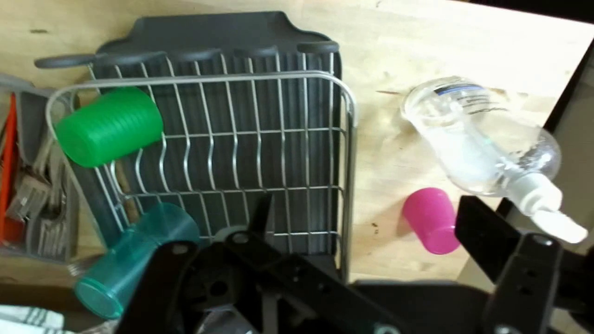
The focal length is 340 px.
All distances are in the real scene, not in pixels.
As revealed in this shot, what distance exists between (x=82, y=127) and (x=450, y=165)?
1.217 ft

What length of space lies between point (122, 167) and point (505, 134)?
1.475 feet

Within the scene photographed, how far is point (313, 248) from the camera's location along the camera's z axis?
0.54 metres

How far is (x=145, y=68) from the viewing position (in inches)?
15.16

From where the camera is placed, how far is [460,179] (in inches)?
13.16

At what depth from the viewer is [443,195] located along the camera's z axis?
1.740 ft

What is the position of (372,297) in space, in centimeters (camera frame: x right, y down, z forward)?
(1.9, 3.3, 8.8)

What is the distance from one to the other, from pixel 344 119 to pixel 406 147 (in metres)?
0.12

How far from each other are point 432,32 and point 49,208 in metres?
0.60

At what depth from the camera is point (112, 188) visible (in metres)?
0.43

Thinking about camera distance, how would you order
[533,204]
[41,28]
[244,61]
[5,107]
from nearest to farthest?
[533,204] < [244,61] < [41,28] < [5,107]

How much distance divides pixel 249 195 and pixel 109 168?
0.18 meters

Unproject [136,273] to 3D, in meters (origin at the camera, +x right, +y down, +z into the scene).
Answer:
(-0.194, 0.126, 0.405)

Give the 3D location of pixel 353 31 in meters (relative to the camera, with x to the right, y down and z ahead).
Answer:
(0.066, -0.168, 0.418)

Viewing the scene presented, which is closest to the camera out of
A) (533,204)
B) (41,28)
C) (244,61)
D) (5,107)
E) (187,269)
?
(187,269)

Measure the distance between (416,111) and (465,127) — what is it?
9.9cm

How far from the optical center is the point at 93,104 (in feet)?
1.18

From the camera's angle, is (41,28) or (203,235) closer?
(41,28)

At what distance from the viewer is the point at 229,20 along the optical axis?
0.40 meters

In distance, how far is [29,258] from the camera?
2.004ft

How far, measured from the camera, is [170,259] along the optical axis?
10.2cm

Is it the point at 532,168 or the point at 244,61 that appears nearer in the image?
the point at 532,168
